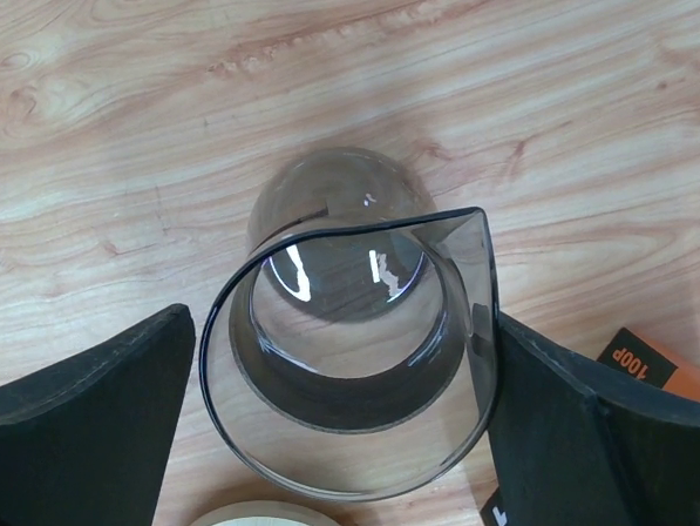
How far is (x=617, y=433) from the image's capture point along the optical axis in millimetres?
72

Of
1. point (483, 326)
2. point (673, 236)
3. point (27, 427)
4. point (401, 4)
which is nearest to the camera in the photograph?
point (27, 427)

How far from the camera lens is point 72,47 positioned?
0.705 ft

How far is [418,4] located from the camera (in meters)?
0.21

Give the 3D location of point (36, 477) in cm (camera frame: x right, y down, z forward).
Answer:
(-4.5, 3.1, 7.0)

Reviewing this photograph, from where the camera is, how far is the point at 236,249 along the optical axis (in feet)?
0.80

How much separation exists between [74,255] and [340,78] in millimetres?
154

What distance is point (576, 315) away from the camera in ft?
0.84

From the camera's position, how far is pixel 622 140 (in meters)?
0.23

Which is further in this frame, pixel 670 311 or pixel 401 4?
pixel 670 311

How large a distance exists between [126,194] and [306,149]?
88 mm

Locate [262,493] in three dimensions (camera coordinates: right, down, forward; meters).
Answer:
(-0.049, 0.129, 0.282)

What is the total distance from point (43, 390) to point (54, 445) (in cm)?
1.1

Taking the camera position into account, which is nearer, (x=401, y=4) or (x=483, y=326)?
(x=483, y=326)

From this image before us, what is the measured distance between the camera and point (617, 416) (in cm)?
7.2

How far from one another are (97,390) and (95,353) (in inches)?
0.58

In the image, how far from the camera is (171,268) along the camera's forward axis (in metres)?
0.24

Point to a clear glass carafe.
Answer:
(350,350)
